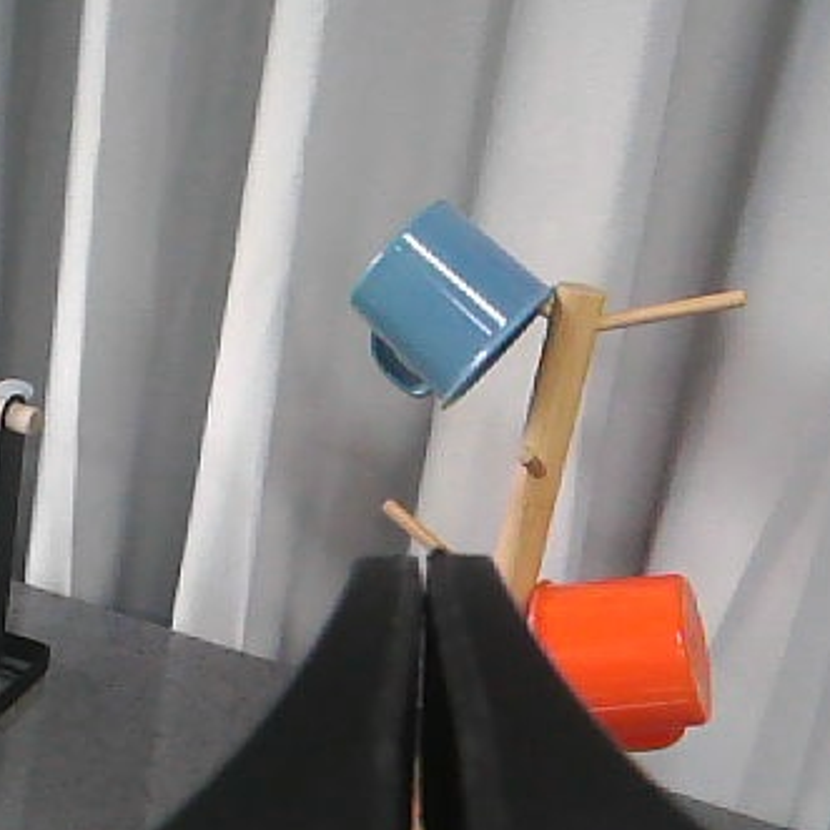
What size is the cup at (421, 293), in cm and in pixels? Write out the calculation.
Physical size ≈ 7.1 cm
Endpoints: (376, 256), (498, 356)
Apparent size = √((498 − 376)² + (356 − 256)²) = 158 px
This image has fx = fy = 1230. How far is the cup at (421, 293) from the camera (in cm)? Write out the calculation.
Depth = focal length × physical size / apparent size = 1230 × 7.1 / 158 = 55.3 cm
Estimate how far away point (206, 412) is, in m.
0.753
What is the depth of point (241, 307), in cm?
69.1
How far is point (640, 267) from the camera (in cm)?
64.9
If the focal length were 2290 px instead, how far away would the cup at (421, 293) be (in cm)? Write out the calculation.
Depth = focal length × physical size / apparent size = 2290 × 7.1 / 158 = 102.9 cm
